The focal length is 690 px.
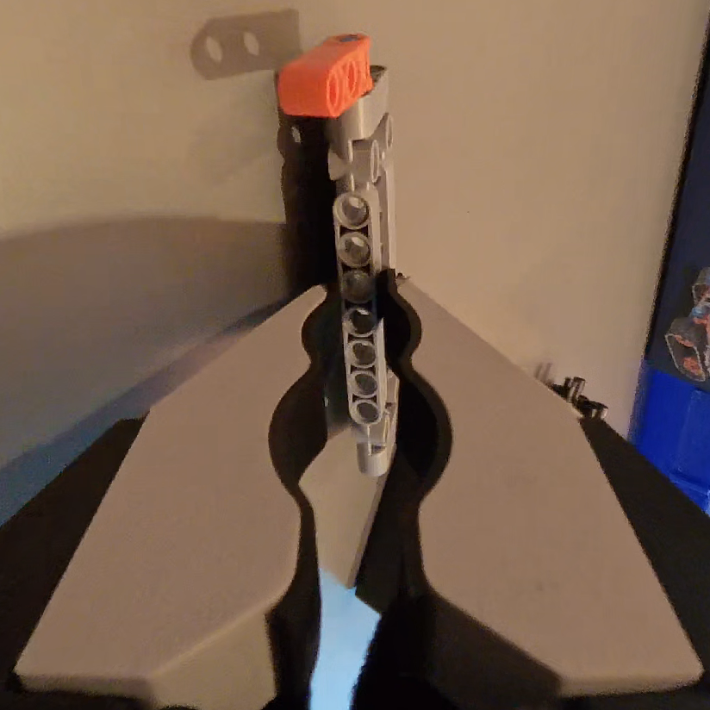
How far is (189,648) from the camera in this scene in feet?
0.215

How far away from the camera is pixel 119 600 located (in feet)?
0.231

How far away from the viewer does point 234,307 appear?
0.445 ft

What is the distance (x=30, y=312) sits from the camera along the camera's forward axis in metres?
0.105

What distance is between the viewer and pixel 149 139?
0.359 ft

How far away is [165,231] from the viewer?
11.8cm

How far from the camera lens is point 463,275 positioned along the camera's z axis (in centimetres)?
19.6

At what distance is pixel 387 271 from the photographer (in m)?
0.136
